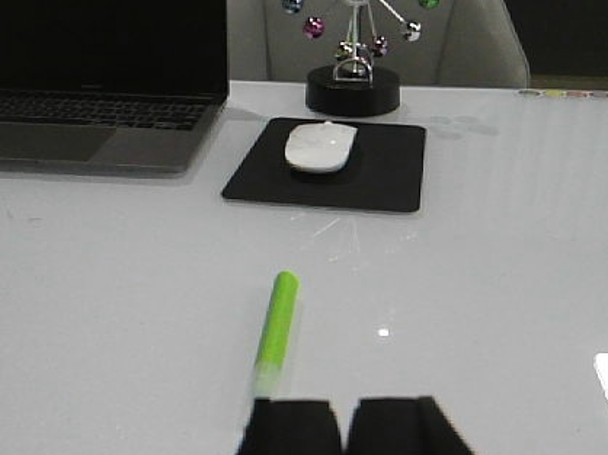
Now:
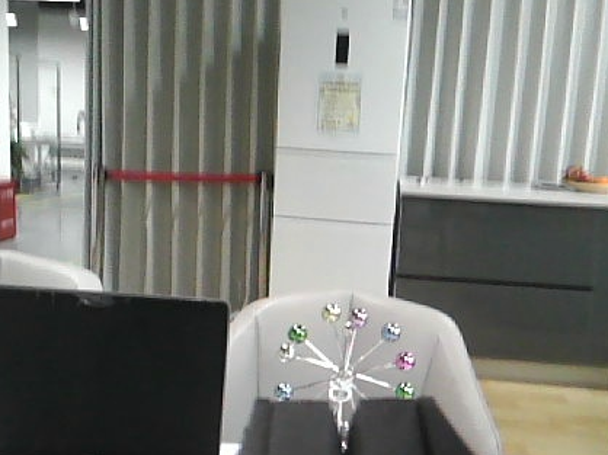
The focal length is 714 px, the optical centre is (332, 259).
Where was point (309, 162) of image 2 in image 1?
out of view
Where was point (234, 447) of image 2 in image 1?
[244, 84]
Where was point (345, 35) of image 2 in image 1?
out of view
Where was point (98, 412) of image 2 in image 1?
[91, 32]
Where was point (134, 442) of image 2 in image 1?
[135, 66]
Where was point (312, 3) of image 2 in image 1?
out of view
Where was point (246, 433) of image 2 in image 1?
on the gripper
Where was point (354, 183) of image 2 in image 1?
out of view
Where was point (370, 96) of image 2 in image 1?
out of view
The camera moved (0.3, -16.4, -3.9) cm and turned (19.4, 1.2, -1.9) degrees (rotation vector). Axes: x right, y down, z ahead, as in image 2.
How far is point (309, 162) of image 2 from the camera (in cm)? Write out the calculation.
In image 1: out of view, so can't triangulate
Estimated depth ≈ 342.5 cm
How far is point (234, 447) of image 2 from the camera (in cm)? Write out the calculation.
In image 1: (244, 84)
Lens distortion: small
Corrected for the turn = (244, 84) rotated by (-19.4, -1.2, 1.9) degrees = (233, 326)
Shift in y = 326 - 447 = -121 px
Pixels from centre = 326 - 259 = 67 px
Depth = (focal length × move down - pixels from centre × move ahead) / shift = (714 × (-16.4) - 67 × (-3.9)) / (-121) = (-11709.6 - (-261.3)) / (-121) = -11448.3 / (-121) = 94.6 cm
